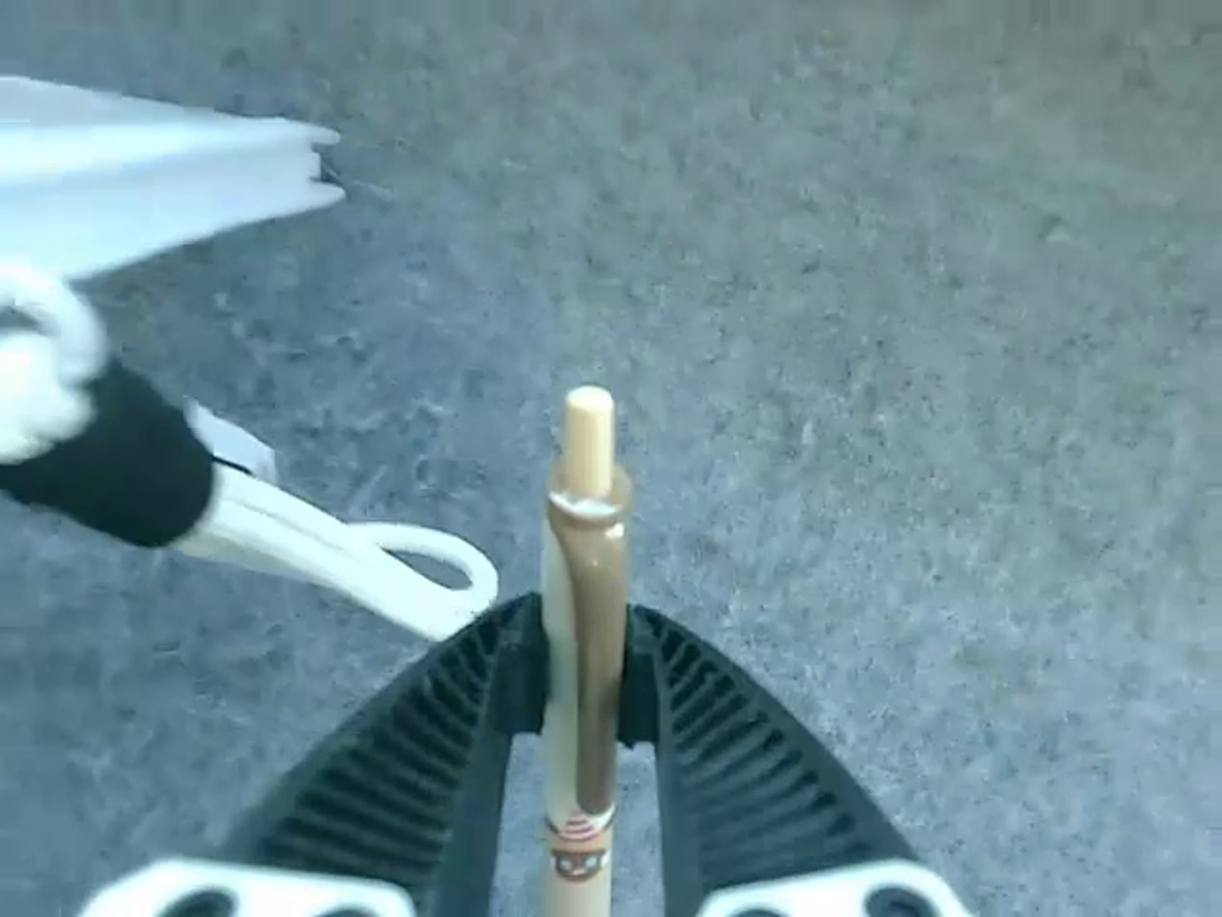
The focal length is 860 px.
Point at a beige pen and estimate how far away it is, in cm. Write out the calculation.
Pixel: (587, 486)
Edge pixels: (551, 650), (623, 653)
Span in the image = √((623 - 551)² + (653 - 650)²) = 72 px
True span ≈ 1.0 cm
Depth = focal length × true span / span in the image = 860 × 1.0 / 72 = 11.9 cm
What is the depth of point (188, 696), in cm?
22.8
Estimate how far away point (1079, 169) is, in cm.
27.6
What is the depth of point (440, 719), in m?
0.101
